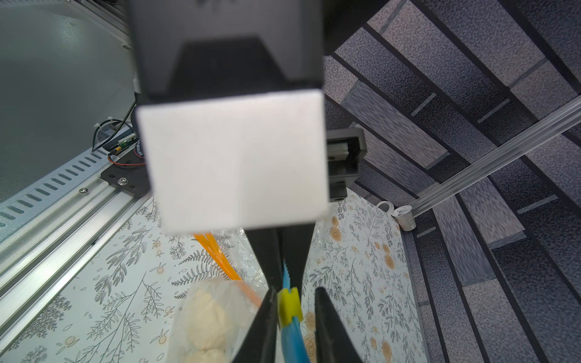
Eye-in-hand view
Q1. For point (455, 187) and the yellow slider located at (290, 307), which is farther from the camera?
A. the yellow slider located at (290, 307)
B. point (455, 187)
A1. B

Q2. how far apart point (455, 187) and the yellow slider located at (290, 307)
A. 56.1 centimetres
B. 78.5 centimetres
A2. B

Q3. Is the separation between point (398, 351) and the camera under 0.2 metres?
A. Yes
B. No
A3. B

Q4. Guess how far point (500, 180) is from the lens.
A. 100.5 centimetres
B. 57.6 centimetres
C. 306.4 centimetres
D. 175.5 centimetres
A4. B

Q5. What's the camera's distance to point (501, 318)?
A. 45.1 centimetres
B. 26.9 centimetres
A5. A

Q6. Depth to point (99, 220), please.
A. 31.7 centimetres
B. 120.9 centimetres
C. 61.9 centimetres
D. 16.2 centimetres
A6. A

